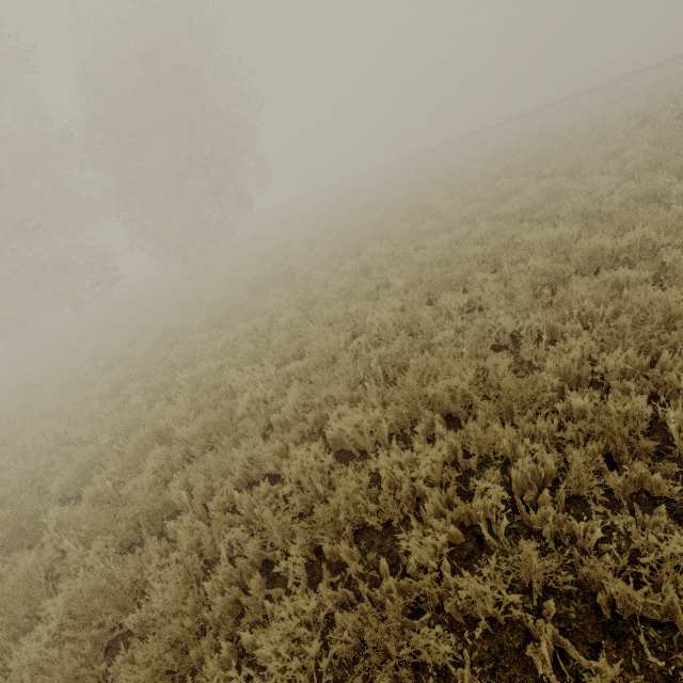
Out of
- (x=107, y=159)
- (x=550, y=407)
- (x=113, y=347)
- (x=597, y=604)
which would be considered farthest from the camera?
(x=107, y=159)

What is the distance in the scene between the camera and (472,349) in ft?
16.4

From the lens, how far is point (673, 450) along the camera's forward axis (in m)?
3.21

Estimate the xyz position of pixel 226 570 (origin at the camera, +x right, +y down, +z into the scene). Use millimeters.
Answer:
(-1160, 2315, 3453)

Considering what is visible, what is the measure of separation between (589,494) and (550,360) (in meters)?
1.67

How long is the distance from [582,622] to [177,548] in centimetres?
422

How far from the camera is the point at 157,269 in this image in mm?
34125

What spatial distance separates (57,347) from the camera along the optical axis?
16766 mm

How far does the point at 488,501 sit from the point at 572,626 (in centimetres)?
99

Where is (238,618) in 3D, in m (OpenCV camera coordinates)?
(-1.01, 2.72, 3.35)

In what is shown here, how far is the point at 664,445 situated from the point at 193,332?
38.2ft

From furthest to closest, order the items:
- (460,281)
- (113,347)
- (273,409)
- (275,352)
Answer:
1. (113,347)
2. (275,352)
3. (460,281)
4. (273,409)

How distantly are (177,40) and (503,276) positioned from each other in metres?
28.4

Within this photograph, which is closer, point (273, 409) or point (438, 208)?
point (273, 409)

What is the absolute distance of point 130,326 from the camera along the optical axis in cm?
1492

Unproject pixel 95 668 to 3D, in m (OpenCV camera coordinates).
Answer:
(-2.32, 3.09, 3.23)

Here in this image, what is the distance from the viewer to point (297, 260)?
1310 centimetres

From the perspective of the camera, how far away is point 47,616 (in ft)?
12.6

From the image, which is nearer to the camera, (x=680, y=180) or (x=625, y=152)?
(x=680, y=180)

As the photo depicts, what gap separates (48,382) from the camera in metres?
12.2

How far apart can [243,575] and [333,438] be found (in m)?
1.85

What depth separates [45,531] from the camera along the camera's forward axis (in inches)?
191

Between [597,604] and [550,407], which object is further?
[550,407]
